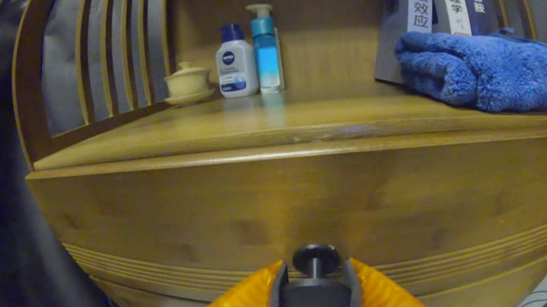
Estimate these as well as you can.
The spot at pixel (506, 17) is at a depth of 177 millimeters.
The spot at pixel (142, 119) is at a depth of 350 millimeters.
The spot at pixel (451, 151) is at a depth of 105 millimeters.
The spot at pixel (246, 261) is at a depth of 142 millimeters.
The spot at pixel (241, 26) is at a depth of 437 millimeters.
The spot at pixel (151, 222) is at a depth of 147 millimeters.
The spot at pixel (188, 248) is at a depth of 147 millimeters.
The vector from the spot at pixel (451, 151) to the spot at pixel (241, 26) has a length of 458 millimeters.
